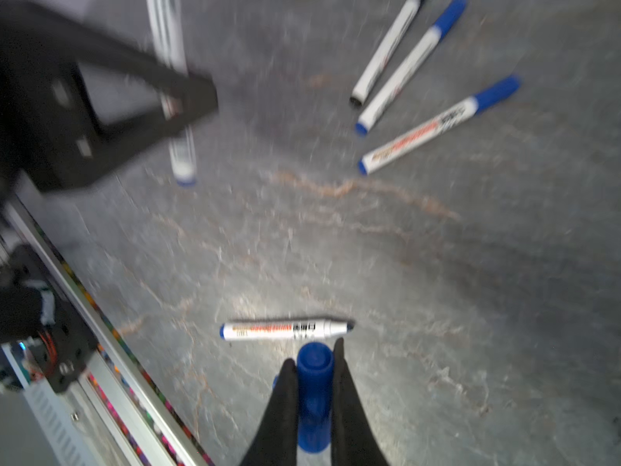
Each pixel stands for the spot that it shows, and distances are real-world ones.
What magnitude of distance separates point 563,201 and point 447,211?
0.261ft

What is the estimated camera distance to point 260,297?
0.256 metres

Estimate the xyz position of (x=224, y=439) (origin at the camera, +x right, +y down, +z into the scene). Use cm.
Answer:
(-8.1, 18.0, 25.0)

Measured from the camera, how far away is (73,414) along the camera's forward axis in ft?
0.997

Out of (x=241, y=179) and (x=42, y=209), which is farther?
(x=42, y=209)

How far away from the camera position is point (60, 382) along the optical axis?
0.307 metres

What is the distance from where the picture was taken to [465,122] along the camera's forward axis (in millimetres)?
221

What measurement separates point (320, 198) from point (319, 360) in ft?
0.588

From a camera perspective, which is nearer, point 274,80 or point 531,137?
point 531,137

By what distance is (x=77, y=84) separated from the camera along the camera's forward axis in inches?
4.28

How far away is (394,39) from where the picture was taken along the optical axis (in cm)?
23.6

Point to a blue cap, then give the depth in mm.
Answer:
(313, 403), 86 mm

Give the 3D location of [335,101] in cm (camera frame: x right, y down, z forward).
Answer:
(2.5, -12.4, 25.9)

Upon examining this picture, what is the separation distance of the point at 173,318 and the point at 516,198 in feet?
1.106

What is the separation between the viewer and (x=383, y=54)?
23.7 cm

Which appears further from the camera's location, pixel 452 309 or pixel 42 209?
pixel 42 209

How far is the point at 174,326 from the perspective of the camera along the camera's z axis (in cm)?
28.1

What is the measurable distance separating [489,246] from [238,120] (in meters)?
0.270
